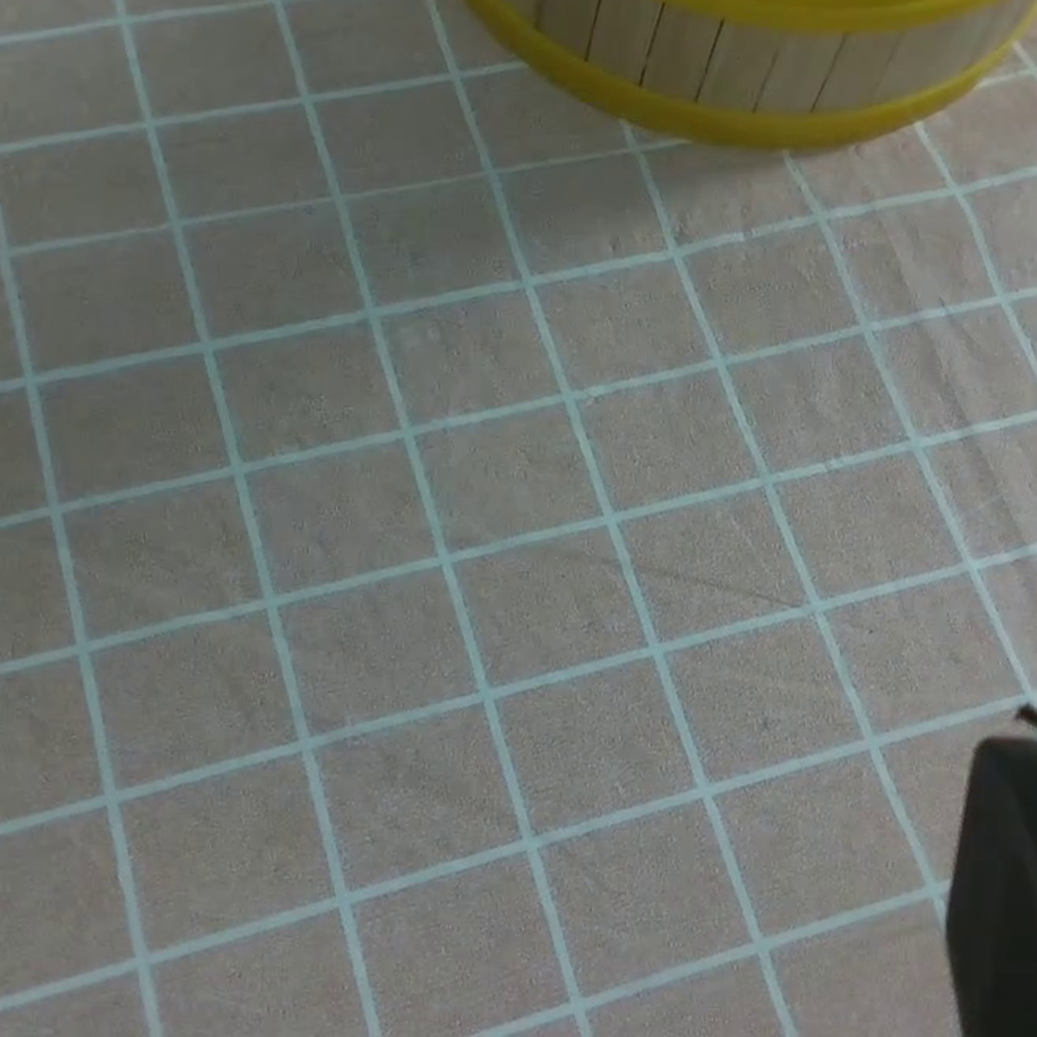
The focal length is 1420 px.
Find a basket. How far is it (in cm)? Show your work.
Position in the image: (733, 52)
Edges: (486, 24), (1026, 24)
Size in pixels = 1026 - 486 = 540 px
Physical size ~ 17.3 cm
Distance from the camera = focal length * physical size / size in pixels = 1420 * 17.3 / 540 = 45.5 cm
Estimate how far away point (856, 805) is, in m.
0.384
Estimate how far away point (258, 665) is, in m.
0.376
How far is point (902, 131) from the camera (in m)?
0.486
